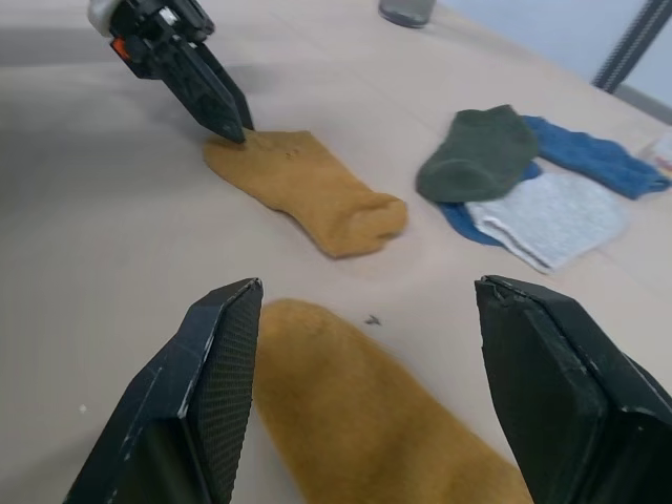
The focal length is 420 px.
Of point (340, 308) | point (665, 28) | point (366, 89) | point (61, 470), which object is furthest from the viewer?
point (665, 28)

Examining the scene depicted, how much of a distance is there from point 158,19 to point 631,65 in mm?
794

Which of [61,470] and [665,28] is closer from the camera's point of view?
[61,470]

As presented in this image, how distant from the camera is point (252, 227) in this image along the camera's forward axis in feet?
0.851

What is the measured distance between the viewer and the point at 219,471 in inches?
2.71

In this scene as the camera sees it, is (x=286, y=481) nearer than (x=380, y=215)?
Yes

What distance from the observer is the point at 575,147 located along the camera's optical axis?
419 mm

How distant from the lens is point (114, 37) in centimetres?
26.9

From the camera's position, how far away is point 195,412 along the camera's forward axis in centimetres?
6.0

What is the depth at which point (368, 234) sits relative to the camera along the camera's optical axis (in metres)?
0.272

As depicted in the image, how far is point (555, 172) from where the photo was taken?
1.286 feet

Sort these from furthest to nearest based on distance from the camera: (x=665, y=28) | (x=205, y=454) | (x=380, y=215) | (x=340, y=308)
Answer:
(x=665, y=28) → (x=380, y=215) → (x=340, y=308) → (x=205, y=454)

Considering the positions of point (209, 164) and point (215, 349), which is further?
point (209, 164)

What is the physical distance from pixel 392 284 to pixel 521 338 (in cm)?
17.6

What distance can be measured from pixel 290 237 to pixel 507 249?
0.160 meters

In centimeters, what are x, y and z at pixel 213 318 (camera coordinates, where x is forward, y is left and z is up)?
(7.4, 2.1, -1.2)

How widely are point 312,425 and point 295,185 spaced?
166 millimetres

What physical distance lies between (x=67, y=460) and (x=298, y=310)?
0.113 metres

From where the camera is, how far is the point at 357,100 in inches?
15.97

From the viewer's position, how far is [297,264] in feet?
0.809

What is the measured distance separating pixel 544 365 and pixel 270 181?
24.4 centimetres

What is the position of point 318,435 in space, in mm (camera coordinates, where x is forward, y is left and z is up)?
(177, 5, -78)

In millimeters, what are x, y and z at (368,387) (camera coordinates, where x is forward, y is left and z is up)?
(195, -18, -64)
